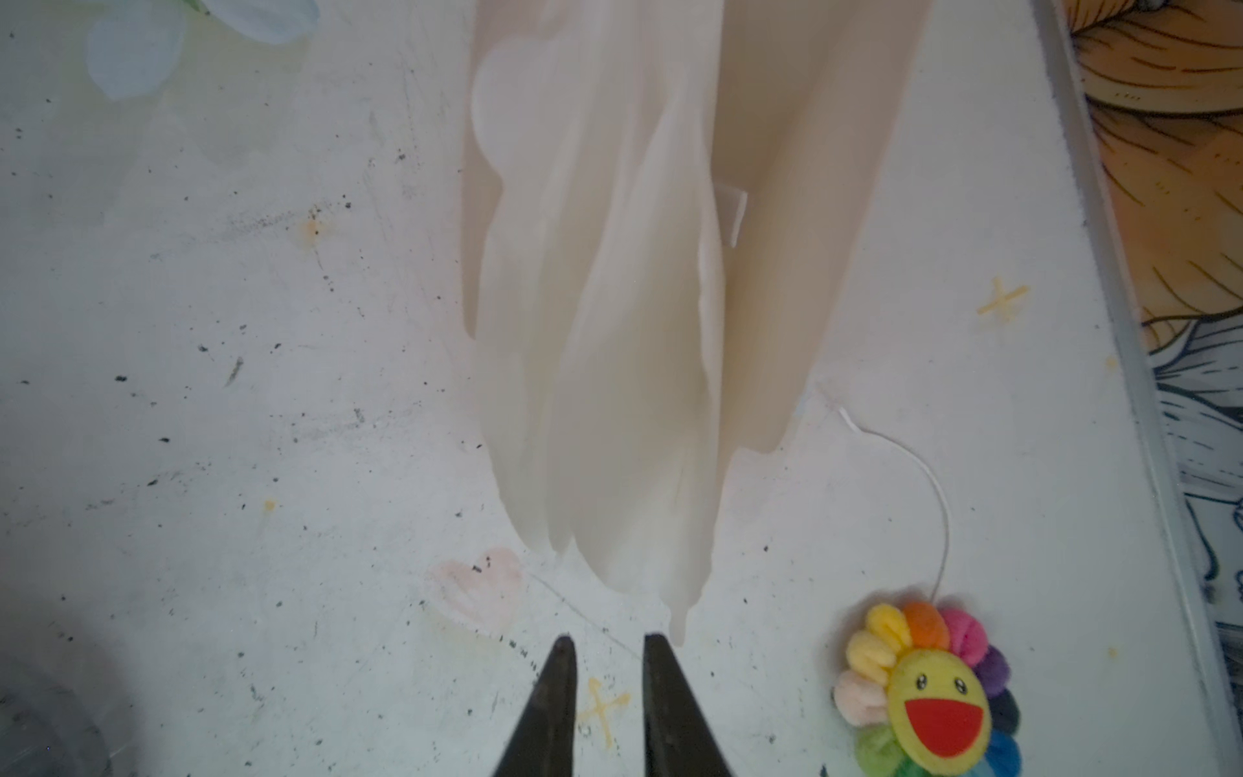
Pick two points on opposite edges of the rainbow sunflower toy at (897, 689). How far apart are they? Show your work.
Physical span ≈ 6.5 cm
Edges: (834, 689), (1006, 689)
Span in pixels = 1006 - 834 = 172 px
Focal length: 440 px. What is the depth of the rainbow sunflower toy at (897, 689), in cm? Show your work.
Distance from the camera = focal length × physical span / span in pixels = 440 × 6.5 / 172 = 16.6 cm
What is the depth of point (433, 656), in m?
0.173
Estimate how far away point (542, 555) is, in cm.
17.5
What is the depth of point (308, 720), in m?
0.171
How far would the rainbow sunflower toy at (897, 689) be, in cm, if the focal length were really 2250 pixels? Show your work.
Distance from the camera = focal length × physical span / span in pixels = 2250 × 6.5 / 172 = 85.0 cm
